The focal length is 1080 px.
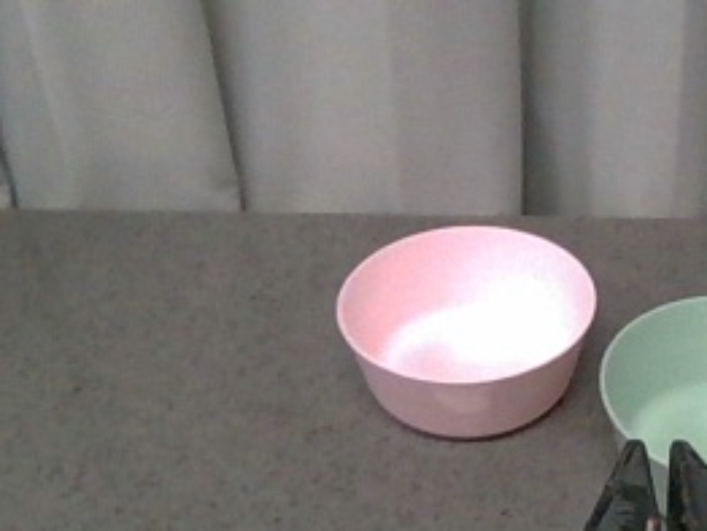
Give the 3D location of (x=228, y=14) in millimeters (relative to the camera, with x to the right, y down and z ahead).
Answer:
(-69, -142, 622)

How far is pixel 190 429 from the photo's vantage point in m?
0.517

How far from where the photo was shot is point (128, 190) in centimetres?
67.7

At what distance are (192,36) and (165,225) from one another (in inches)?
4.67

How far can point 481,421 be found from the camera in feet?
1.545

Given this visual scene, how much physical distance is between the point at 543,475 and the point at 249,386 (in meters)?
0.154

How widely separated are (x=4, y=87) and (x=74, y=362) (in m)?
0.188

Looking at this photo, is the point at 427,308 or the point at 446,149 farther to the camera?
the point at 446,149

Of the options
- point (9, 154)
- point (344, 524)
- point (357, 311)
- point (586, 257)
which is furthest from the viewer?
point (9, 154)

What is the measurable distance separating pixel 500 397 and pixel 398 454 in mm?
56

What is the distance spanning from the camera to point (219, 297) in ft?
1.968

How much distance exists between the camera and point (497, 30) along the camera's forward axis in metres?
0.590

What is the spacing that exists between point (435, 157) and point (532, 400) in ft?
0.670

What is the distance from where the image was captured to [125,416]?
1.738ft

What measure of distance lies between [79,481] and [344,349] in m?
0.136

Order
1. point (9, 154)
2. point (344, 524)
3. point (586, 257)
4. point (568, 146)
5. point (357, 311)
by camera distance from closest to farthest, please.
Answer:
1. point (344, 524)
2. point (357, 311)
3. point (586, 257)
4. point (568, 146)
5. point (9, 154)

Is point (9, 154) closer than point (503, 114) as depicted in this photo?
No

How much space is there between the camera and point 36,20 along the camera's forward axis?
1.977ft

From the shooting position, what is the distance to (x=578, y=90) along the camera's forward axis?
2.022 feet

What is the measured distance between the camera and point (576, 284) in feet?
1.670

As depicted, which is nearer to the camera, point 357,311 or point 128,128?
point 357,311

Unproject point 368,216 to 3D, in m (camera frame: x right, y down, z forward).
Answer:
(0.010, -0.029, 0.653)

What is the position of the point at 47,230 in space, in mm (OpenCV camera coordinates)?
(-178, -22, 677)
